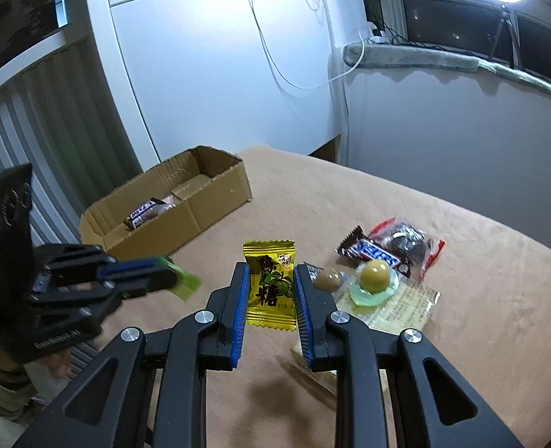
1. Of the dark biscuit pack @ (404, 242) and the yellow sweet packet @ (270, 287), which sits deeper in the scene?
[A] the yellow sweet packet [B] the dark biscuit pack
B
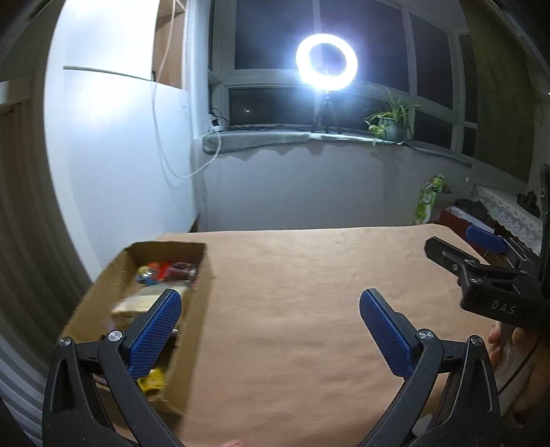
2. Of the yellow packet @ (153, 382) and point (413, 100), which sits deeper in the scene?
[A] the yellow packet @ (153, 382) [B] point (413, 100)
B
